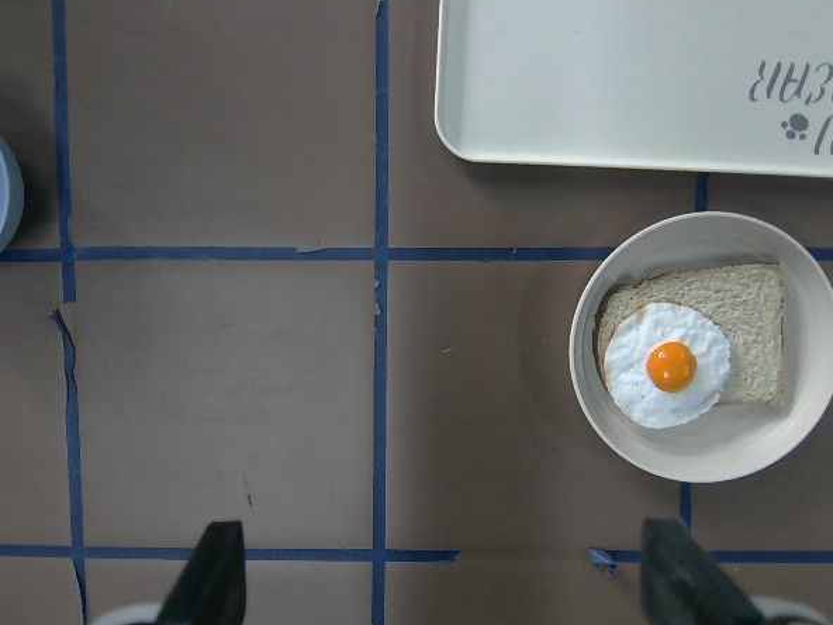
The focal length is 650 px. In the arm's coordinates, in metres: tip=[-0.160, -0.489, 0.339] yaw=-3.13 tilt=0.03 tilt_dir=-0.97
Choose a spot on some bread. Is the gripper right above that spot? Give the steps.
Bread: pixel (740, 297)
Going straight down, the gripper lands at: (410, 341)
Error right in the image ≈ 0.241 m
Error up in the image ≈ 0.034 m
Image right, in the arm's axes = (cos(yaw), sin(yaw)) = (cos(-3.13), sin(-3.13)) = (-1.000, -0.012)
Image up, in the arm's axes = (-sin(yaw), cos(yaw)) = (0.012, -1.000)
Move = error right × image right + error up × image up = 0.241 × (-1.000, -0.012) + 0.034 × (0.012, -1.000) = (-0.241, -0.037) m
New position = tip + move = (-0.160, -0.489) + (-0.241, -0.037) = (-0.401, -0.526) m
Distance to move = √((-0.241)² + (-0.037)²) = 0.244 m
Lined up (within 0.02 m)? 0.244 ≥ 0.02, so no
